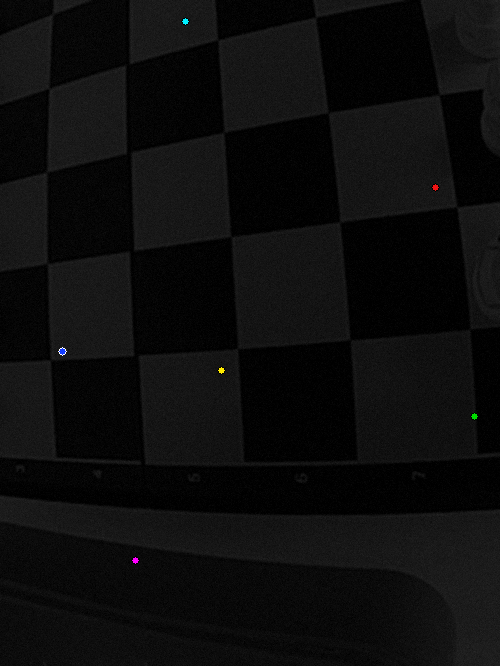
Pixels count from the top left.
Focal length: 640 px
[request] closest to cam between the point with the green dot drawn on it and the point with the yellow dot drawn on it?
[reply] the point with the green dot drawn on it
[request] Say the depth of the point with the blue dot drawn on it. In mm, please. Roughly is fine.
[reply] 198 mm
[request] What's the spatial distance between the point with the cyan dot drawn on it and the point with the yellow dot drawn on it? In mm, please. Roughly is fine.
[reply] 111 mm
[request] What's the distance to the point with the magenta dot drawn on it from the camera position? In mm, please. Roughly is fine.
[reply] 187 mm
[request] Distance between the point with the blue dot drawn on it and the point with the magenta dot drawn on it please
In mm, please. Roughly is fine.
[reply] 70 mm
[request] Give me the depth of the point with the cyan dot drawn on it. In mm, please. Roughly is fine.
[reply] 186 mm
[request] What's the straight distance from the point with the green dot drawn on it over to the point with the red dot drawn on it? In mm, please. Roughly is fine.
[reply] 60 mm
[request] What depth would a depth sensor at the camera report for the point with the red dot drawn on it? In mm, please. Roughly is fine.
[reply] 159 mm
